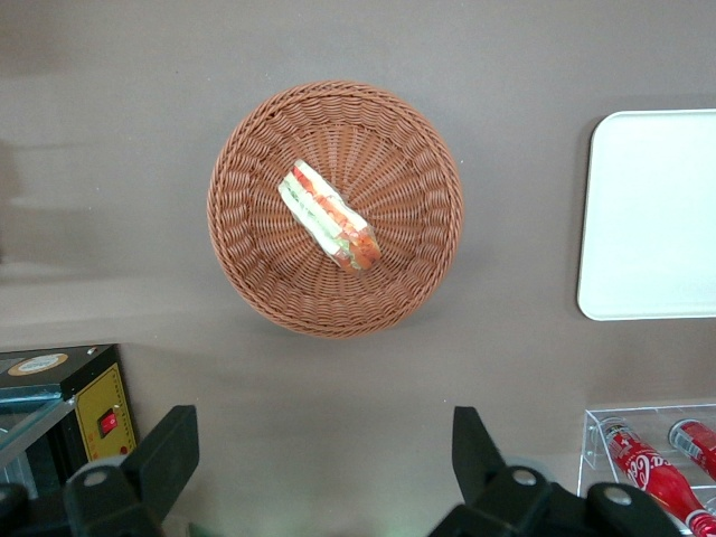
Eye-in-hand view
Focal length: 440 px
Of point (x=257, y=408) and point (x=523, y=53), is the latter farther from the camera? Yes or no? no
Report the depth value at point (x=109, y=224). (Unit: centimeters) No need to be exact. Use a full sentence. The image puts point (x=109, y=224) at a depth of 55 centimeters.
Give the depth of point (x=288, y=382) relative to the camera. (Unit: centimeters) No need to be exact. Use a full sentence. The range from the camera to point (x=288, y=382) is 60 centimeters.
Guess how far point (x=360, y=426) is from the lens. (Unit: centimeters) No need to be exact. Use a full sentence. The range from the camera to point (x=360, y=426) is 62 centimeters.
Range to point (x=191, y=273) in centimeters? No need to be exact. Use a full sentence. The depth of point (x=191, y=273) is 56 centimeters.
